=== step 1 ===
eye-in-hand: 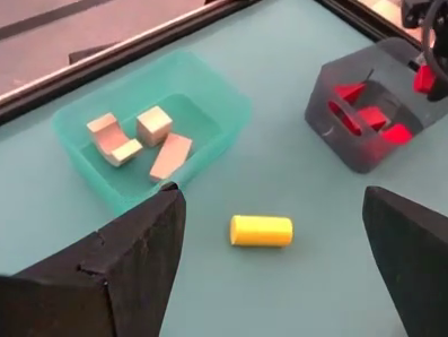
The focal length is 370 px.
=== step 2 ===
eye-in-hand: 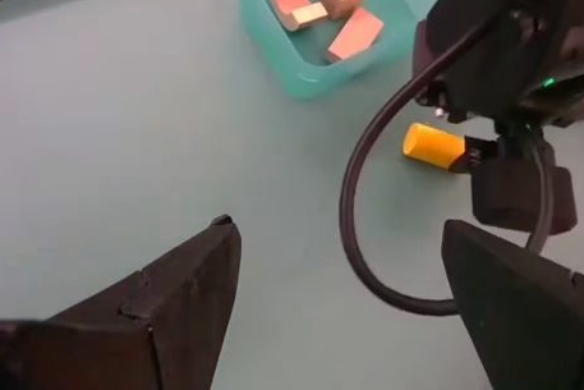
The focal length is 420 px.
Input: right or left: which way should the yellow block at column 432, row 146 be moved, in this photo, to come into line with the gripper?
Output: Left.
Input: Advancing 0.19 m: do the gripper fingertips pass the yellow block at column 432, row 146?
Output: No.
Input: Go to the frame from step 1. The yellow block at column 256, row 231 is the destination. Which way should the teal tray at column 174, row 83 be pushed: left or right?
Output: Right.
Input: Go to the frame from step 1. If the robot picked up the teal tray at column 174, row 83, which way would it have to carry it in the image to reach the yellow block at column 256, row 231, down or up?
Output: Down.
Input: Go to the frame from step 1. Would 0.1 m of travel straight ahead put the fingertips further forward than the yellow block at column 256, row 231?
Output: No.
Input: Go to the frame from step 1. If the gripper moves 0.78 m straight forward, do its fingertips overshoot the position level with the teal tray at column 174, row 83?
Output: Yes.
